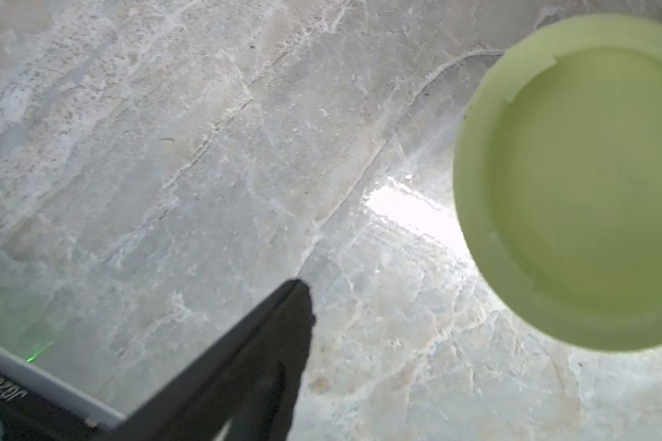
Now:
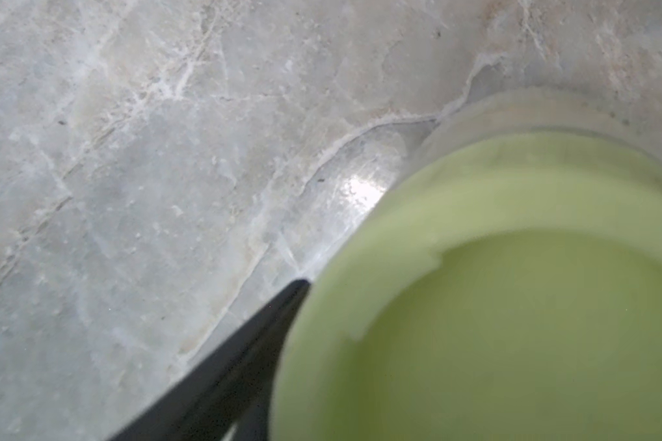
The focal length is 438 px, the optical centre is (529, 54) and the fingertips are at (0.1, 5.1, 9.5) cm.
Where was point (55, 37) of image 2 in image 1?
out of view
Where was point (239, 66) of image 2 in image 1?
[376, 11]
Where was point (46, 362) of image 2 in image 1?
[220, 222]
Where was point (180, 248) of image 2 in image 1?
[323, 140]
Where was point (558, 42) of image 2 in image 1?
[599, 1]
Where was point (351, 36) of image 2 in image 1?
out of view
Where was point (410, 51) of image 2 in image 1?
[495, 4]
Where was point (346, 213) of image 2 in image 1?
[442, 119]
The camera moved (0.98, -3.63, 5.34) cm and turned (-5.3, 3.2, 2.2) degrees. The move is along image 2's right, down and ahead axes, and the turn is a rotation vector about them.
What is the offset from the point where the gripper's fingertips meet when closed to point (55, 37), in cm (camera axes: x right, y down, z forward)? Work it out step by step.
Same point in image 1: out of view, so can't triangulate
Depth by eye ≈ 13.6 cm
Right of the camera = (x - centre x) · depth / focal length = (55 - 529) · 13.6 / 438 = -14.7 cm
Down from the camera = (y - centre y) · depth / focal length = (37 - 54) · 13.6 / 438 = -0.5 cm
Offset = (right, down, depth) - fingertips = (-14.7, -0.5, 13.6) - (0.1, 5.1, 9.5) = (-14.8, -5.6, 4.1) cm
If I closed now, would that point be between the fingertips? no
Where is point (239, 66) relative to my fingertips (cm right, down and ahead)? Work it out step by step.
Same point in image 1: (376, 11)
Lens distortion: small
With the camera's turn undone = (376, 11) rotated by (5.3, -3.2, -2.2) degrees = (343, -25)
Disparity in x = 343 - 239 = 104 px
Pixels from centre = 343 - 529 = -186 px
Depth = (focal length · move right - pixels from centre · move ahead) / disparity = (438 · 0.98 - (-186) · 5.34) / 104 = (429.24 - (-993.24)) / 104 = 1422.48 / 104 = 13.7 cm
Right of the camera = (x - centre x) · depth / focal length = (239 - 529) · 13.7 / 438 = -9.1 cm
Down from the camera = (y - centre y) · depth / focal length = (66 - 54) · 13.7 / 438 = 0.4 cm
Offset = (right, down, depth) - fingertips = (-9.1, 0.4, 13.7) - (0.1, 5.1, 9.5) = (-9.2, -4.7, 4.2) cm
If I closed now, would that point be between the fingertips? no
